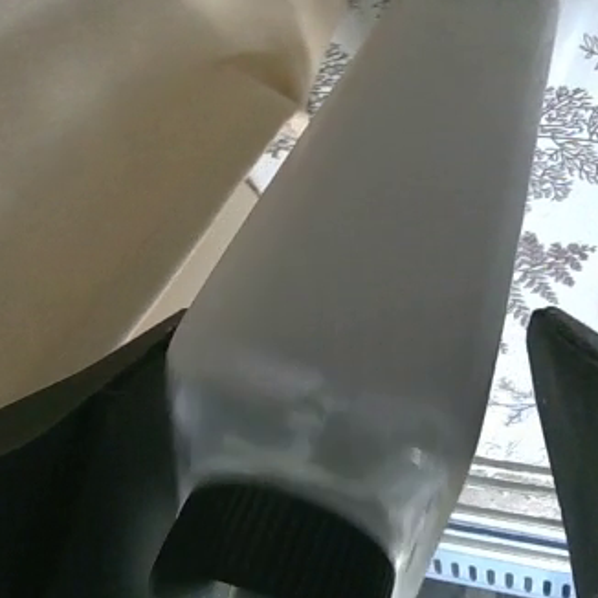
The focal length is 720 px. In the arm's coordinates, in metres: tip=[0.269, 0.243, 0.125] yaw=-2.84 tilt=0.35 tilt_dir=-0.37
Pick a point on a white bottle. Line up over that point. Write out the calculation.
White bottle: pixel (332, 353)
Spot straight below the gripper: (370, 318)
Error right in the picture: about 0.004 m
Error up in the picture: about 0.024 m (measured in the arm's xy plane; from this camera angle, the point appears below the landing spot)
Picture right, in the arm's axes = (cos(yaw), sin(yaw)) = (cos(-2.84), sin(-2.84)) = (-0.955, -0.297)
Picture up, in the arm's axes = (-sin(yaw), cos(yaw)) = (0.297, -0.955)
Move = error right * picture right + error up * picture up = 0.004 * (-0.955, -0.297) + 0.024 * (0.297, -0.955) = (0.003, -0.024) m
New position = tip + move = (0.269, 0.243) + (0.003, -0.024) = (0.272, 0.219) m
Length of the move = sqrt(0.003^2 + (-0.024)^2) = 0.024 m
Lined up to begin with (within 0.02 m)? 0.024 >= 0.02, so no
